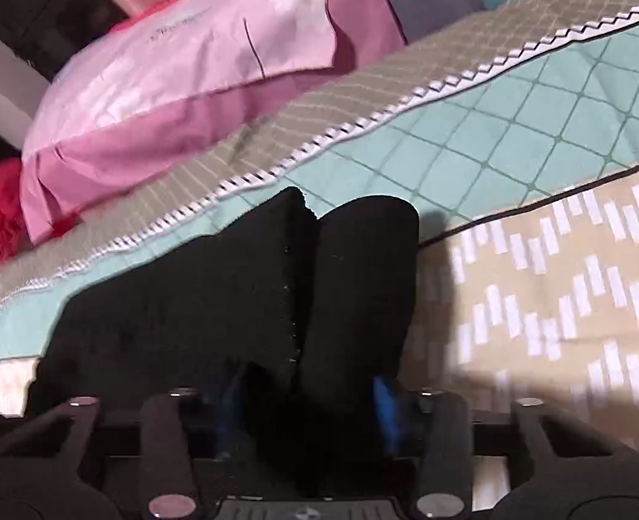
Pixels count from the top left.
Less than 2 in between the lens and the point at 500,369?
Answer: no
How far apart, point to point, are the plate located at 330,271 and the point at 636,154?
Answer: not in the image
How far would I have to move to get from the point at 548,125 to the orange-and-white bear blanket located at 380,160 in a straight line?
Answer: not in view
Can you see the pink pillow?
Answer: yes
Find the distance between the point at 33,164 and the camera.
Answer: approx. 40.5 in
